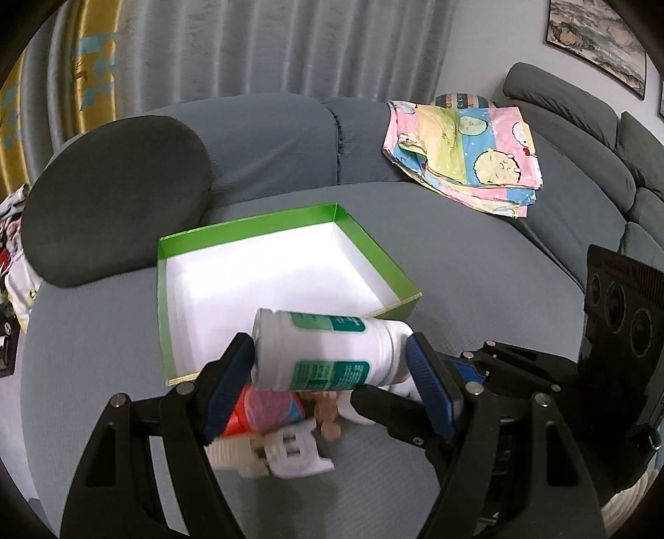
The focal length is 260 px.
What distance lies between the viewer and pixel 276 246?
374mm

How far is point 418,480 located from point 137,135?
2.008 ft

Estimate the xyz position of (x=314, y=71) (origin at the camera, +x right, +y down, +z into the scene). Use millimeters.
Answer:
(-77, -811, 801)

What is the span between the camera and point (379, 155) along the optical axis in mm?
627

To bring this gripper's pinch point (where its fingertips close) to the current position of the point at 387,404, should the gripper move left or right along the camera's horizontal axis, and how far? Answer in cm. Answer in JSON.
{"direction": "right", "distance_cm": 2.3}

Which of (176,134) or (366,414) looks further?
(176,134)

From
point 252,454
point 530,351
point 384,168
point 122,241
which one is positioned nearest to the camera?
point 530,351

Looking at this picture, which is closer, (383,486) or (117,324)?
(383,486)

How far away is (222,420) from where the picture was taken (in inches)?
2.66

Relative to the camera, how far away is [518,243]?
1.916 feet

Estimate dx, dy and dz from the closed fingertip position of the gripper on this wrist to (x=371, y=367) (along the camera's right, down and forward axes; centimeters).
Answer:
(1.7, 0.7, -2.7)

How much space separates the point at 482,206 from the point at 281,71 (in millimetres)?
865

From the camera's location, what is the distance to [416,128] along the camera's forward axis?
638mm

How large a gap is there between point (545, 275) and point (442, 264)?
14.35 inches

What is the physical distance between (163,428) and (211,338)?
235mm

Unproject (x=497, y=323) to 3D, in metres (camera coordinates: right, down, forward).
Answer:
(0.267, 0.085, 0.346)

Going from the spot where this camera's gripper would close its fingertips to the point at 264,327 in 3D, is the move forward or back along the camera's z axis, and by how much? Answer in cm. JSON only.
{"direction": "back", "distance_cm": 3.7}

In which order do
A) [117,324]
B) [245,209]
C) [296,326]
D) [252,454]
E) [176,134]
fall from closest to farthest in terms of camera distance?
[296,326]
[252,454]
[117,324]
[176,134]
[245,209]

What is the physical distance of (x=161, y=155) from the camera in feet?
0.974

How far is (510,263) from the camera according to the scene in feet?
1.619

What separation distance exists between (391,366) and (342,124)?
2.056 feet

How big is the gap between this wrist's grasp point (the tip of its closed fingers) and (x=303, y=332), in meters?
0.037

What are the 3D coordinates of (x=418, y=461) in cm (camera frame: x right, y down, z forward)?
(8.6, 19.1, 19.1)

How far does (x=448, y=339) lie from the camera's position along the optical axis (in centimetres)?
31.0

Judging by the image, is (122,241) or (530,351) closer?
(530,351)

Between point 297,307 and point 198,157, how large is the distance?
269mm

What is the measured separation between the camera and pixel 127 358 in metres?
0.215
